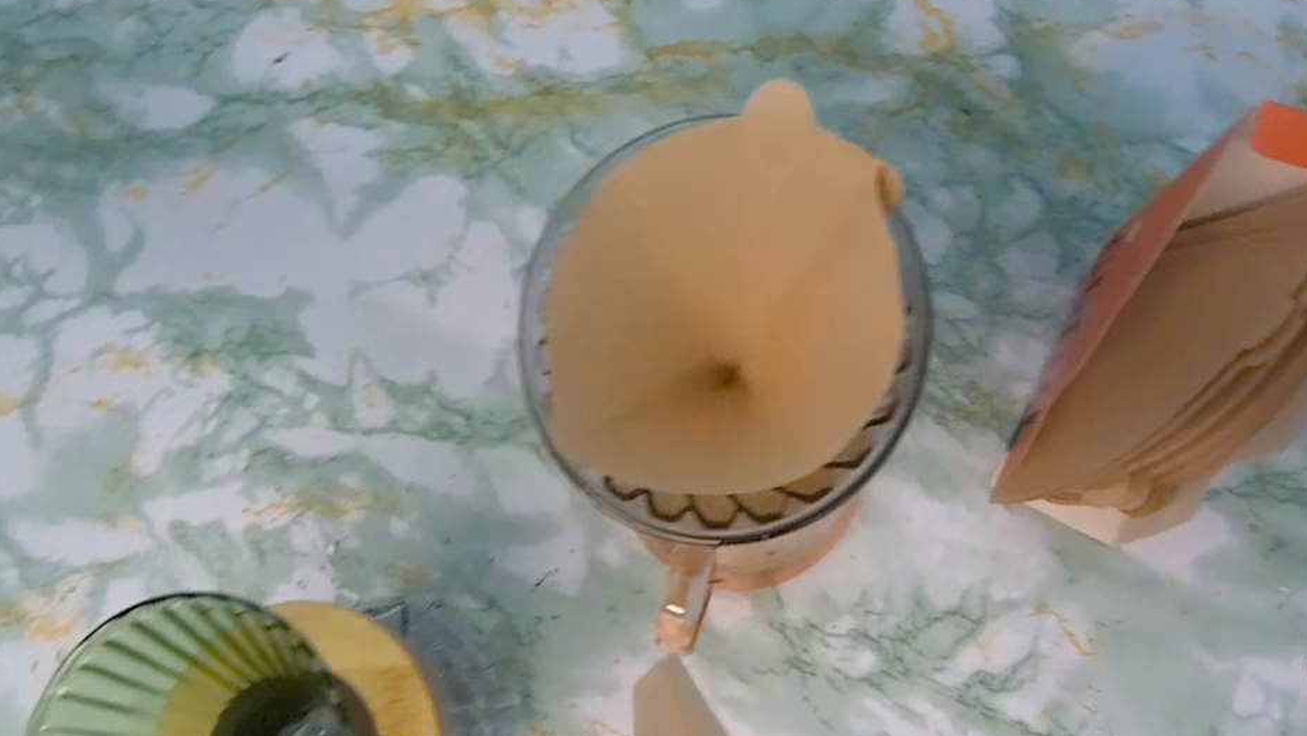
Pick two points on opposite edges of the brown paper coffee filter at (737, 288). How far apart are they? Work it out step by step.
True span: about 9.2 cm
Edges: (547, 292), (899, 285)
Span in pixels = sqrt((899 - 547)^2 + (292 - 285)^2) = 352 px
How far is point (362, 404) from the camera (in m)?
0.439
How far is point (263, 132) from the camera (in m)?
0.473
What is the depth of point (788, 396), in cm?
27.8
